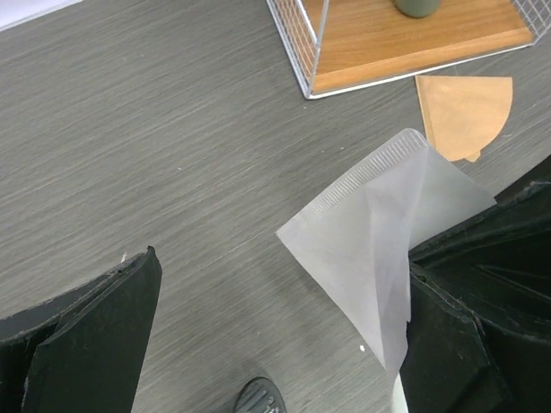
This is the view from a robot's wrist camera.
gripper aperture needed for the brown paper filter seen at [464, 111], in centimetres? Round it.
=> 10
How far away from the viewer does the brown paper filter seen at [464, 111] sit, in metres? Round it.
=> 0.44
